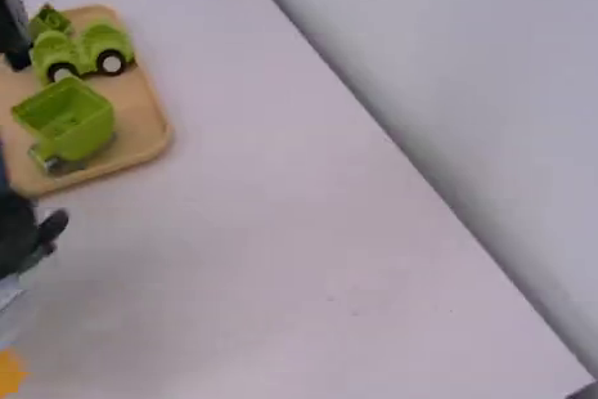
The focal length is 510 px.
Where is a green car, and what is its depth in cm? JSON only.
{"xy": [100, 49], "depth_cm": 49.2}
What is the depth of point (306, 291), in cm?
37.0
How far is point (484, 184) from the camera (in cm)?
40.0
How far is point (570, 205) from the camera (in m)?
0.329
